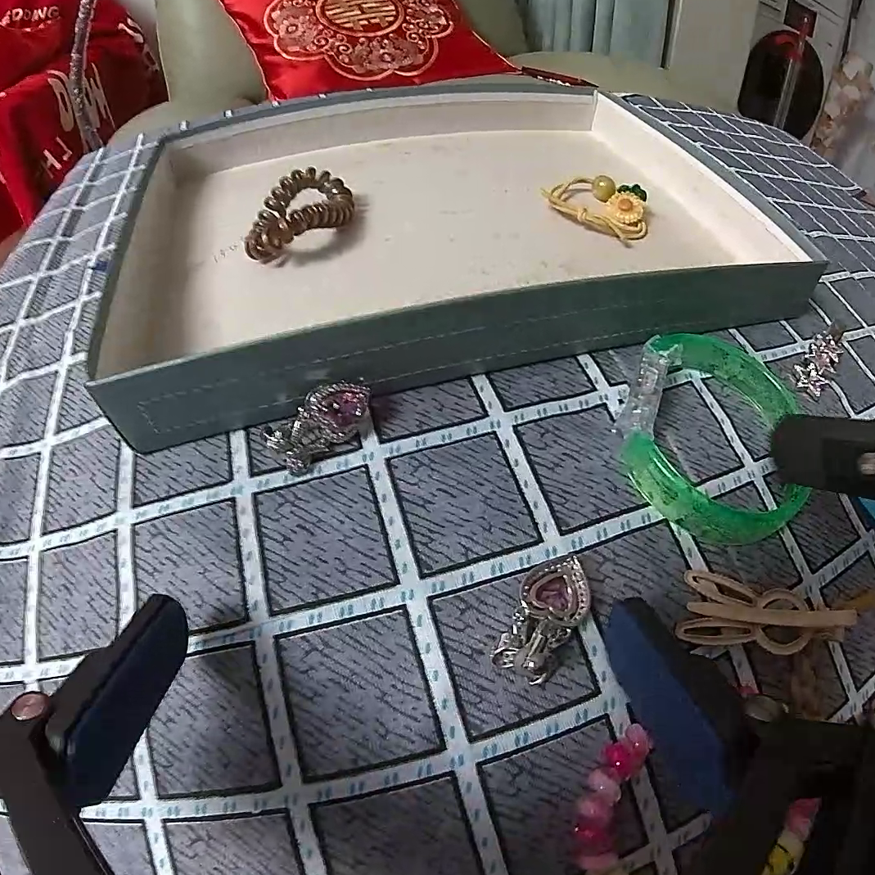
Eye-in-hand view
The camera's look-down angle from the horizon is 55°.
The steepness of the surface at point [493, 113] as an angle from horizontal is 84°.
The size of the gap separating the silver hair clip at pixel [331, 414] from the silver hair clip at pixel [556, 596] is 63 mm.
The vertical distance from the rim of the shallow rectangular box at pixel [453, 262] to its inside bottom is 30 mm.
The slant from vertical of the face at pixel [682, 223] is 89°.
